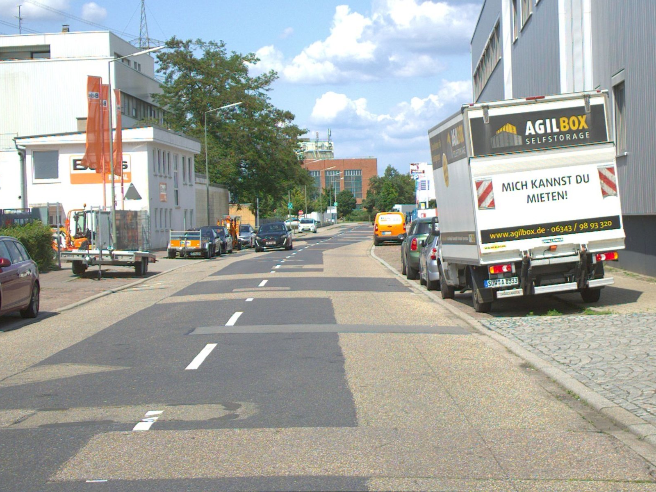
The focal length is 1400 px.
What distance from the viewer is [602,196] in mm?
21209

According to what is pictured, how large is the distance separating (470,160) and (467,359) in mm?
7592

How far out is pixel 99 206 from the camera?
70.7 meters

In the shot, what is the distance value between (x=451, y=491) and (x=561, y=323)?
467 inches

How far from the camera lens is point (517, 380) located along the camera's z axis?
44.3 feet

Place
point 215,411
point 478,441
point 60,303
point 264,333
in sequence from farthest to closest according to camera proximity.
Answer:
point 60,303 > point 264,333 > point 215,411 > point 478,441

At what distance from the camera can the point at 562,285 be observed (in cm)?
2152

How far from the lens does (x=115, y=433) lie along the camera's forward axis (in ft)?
33.3

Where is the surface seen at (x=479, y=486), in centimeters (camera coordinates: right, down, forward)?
(88, 138, 813)

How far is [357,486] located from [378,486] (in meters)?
0.12

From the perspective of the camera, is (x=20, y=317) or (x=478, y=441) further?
(x=20, y=317)

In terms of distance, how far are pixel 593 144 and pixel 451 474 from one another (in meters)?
13.7

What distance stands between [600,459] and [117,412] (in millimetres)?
4294

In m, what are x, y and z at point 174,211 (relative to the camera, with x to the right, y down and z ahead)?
(-8.08, -1.82, 74.19)

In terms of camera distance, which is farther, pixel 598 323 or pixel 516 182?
pixel 516 182

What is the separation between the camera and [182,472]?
8.60m

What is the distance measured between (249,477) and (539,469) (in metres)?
1.81

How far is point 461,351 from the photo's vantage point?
16.3 meters

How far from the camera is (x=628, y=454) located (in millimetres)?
9328

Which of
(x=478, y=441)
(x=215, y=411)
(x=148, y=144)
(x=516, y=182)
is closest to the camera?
(x=478, y=441)

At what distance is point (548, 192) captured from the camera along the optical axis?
69.5ft

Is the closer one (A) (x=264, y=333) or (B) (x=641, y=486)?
(B) (x=641, y=486)

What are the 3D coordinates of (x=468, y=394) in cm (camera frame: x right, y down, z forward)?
(125, 130, 1244)
